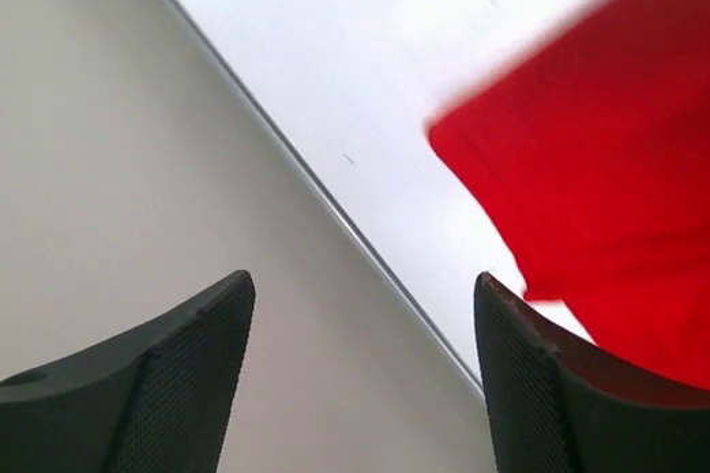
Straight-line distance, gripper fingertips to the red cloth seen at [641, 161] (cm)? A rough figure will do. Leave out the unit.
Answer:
11
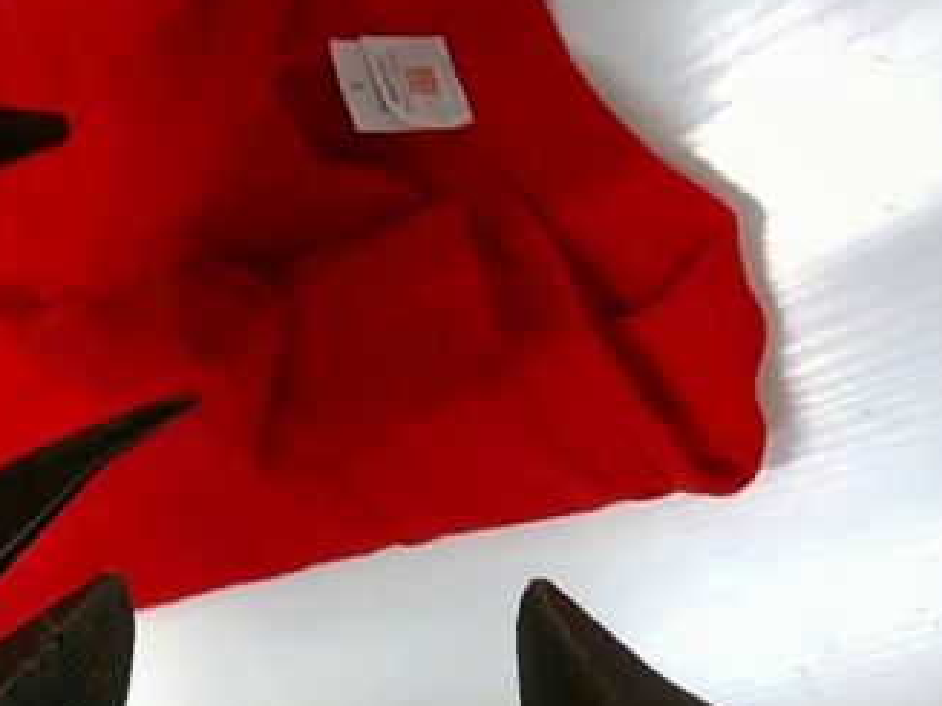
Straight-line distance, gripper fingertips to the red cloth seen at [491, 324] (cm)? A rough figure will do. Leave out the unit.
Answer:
15
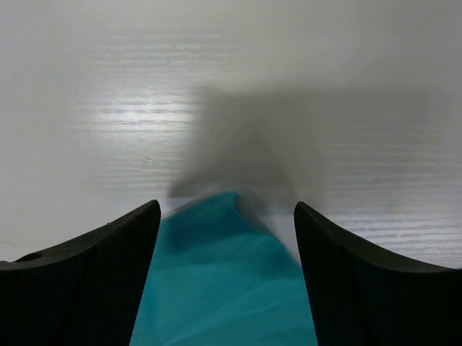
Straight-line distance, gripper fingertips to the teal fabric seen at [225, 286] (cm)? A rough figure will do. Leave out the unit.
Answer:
5
